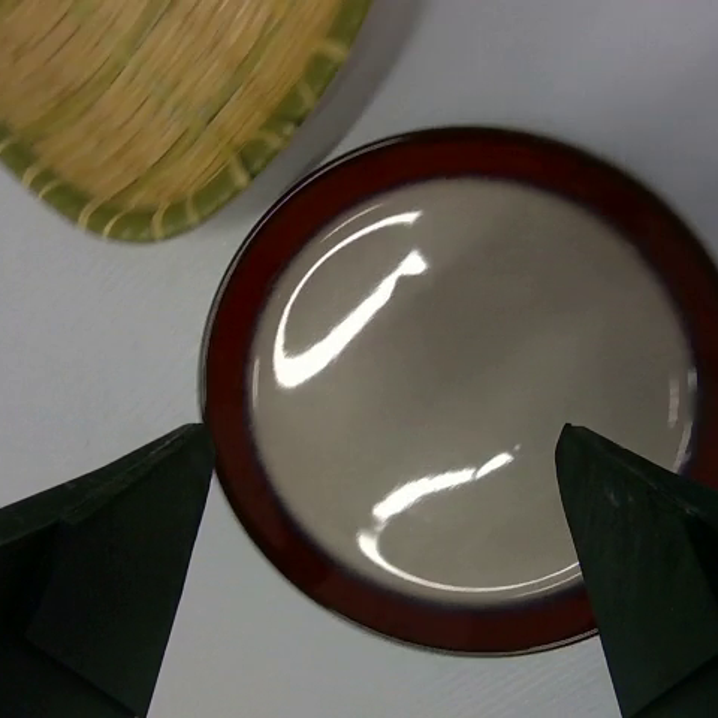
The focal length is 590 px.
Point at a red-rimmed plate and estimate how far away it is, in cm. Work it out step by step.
Position in the image: (456, 292)
Opposite edges: (280, 571), (654, 197)
Span in pixels = √((654 − 280)² + (571 − 197)²) = 529 px
Real span ≈ 20.1 cm
Distance from the camera = focal length × real span ÷ span in pixels = 590 × 20.1 ÷ 529 = 22.4 cm
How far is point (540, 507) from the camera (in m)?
0.235
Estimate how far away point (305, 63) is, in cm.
19.3
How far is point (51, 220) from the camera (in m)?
0.249
